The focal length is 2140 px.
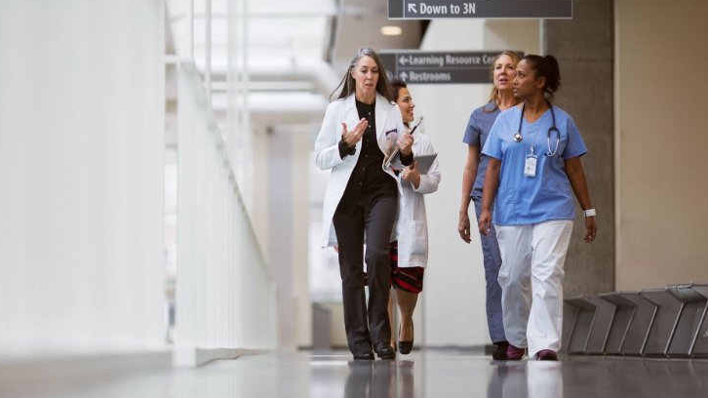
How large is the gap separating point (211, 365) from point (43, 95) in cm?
567

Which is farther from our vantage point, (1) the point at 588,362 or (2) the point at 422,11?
(2) the point at 422,11

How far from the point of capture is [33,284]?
421cm

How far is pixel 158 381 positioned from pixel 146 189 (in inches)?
45.4

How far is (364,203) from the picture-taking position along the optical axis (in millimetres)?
11137

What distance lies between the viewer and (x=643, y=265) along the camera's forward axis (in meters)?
17.9

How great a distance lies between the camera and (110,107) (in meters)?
5.91

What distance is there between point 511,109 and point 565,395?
6.55 metres

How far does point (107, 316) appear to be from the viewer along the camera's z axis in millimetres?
5869

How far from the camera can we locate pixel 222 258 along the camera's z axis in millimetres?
12688

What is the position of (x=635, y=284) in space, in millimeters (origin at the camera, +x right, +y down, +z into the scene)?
(2355, 714, 17941)

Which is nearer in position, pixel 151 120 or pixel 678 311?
pixel 151 120

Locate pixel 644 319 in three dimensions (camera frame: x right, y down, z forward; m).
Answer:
(2.22, 0.92, 16.42)

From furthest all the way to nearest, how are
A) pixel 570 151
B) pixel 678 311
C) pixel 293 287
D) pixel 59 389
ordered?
pixel 293 287 > pixel 678 311 > pixel 570 151 > pixel 59 389

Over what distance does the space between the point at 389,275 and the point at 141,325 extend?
4129mm

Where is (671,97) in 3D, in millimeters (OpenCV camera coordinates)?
(2675, -859, 18066)

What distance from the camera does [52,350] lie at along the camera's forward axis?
4.48 m

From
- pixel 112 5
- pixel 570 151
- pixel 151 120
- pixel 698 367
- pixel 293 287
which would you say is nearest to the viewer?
pixel 112 5

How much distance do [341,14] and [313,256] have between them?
1004 inches

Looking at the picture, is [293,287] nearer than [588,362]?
No

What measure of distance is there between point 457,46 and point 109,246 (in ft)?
57.0

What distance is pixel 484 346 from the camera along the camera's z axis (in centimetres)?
2126

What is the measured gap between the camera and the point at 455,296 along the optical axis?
2385 centimetres
